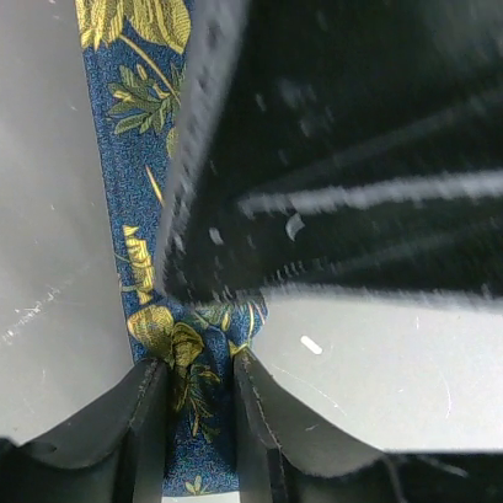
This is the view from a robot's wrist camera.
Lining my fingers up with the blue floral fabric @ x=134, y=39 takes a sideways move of 1.7 centimetres to the left.
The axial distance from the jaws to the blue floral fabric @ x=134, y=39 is 4.1 centimetres.
